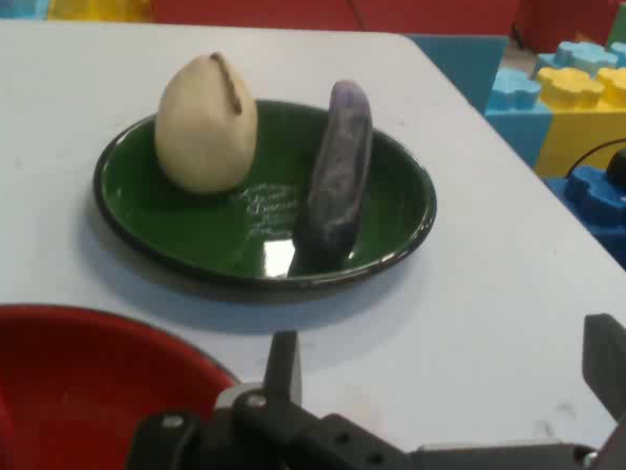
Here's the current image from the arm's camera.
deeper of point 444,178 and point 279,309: point 444,178
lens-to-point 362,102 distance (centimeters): 48
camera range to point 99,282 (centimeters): 37
